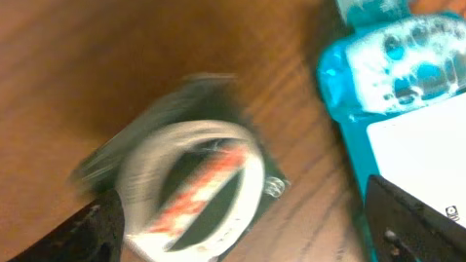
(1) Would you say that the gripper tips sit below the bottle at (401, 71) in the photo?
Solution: Yes.
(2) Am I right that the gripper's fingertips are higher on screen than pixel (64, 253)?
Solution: Yes.
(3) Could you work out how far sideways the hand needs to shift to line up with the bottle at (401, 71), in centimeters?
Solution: Right by 7 centimeters.
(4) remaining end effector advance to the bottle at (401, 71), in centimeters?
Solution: Approx. 5 centimeters.
